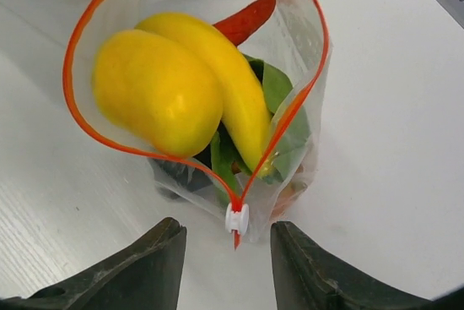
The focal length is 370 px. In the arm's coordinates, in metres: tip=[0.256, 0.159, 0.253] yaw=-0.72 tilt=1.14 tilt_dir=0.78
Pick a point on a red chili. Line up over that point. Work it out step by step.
Red chili: at (244, 22)
Going straight down, the gripper lands at: (194, 257)
Offset right in the picture ≈ 0.021 m
Offset up in the picture ≈ 0.154 m
Picture right, in the arm's axes = (cos(yaw), sin(yaw)) = (cos(-0.72), sin(-0.72)) = (0.752, -0.659)
Picture up, in the arm's axes = (-sin(yaw), cos(yaw)) = (0.659, 0.752)
Move = offset right × picture right + offset up × picture up = 0.021 × (0.752, -0.659) + 0.154 × (0.659, 0.752) = (0.117, 0.102) m
New position = tip + move = (0.256, 0.159) + (0.117, 0.102) = (0.373, 0.261) m
Distance to move = √(0.117² + 0.102²) = 0.155 m
Lined up before the move (within 0.02 m)? 0.155 ≥ 0.02, so no
